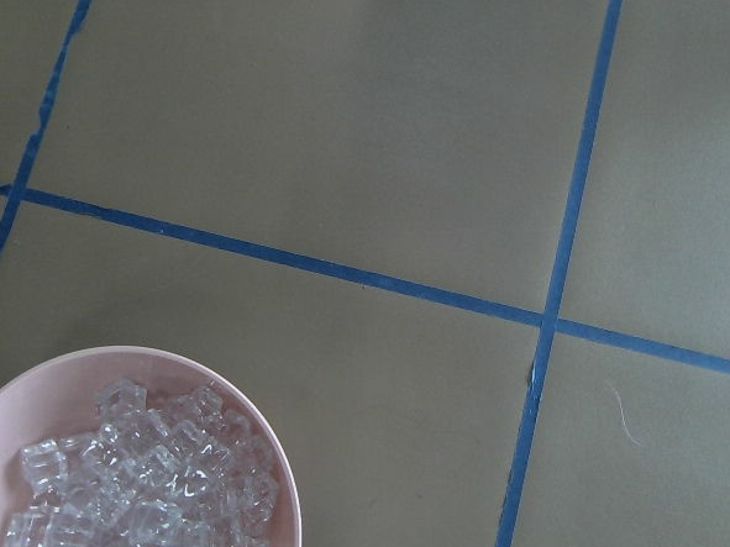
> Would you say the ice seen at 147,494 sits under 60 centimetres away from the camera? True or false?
True
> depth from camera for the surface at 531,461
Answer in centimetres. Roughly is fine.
The range from the camera to the surface at 531,461 is 40 centimetres.
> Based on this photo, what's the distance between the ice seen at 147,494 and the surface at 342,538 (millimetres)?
The real-world distance between the ice seen at 147,494 and the surface at 342,538 is approximately 132 millimetres.
